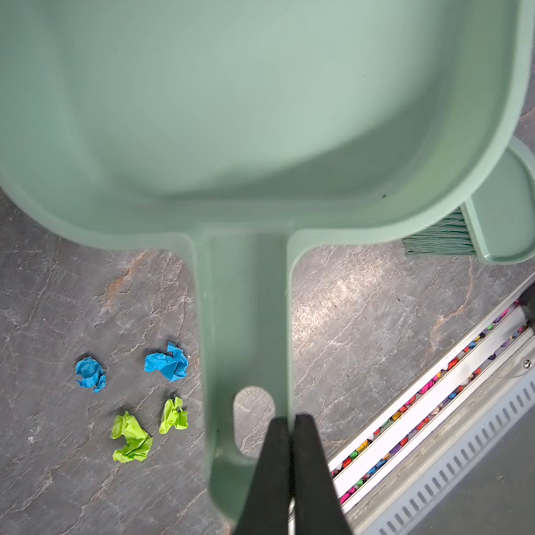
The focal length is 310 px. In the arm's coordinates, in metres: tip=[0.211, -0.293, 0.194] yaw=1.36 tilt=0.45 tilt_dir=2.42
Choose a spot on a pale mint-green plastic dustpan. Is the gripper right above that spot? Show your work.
Pale mint-green plastic dustpan: at (235, 127)
Where the gripper would land: (233, 305)
Error right in the picture ~ -0.011 m
Error up in the picture ~ 0.090 m
Picture right, in the arm's axes = (cos(yaw), sin(yaw)) = (cos(1.36), sin(1.36)) = (0.209, 0.978)
Picture up, in the arm's axes = (-sin(yaw), cos(yaw)) = (-0.978, 0.209)
Move = error right * picture right + error up * picture up = -0.011 * (0.209, 0.978) + 0.090 * (-0.978, 0.209) = (-0.090, 0.008) m
Target = tip + move = (0.211, -0.293) + (-0.090, 0.008) = (0.121, -0.285) m
Length of the move = sqrt((-0.090)**2 + 0.008**2) = 0.090 m
Lined up (within 0.02 m)? 0.090 >= 0.02, so no
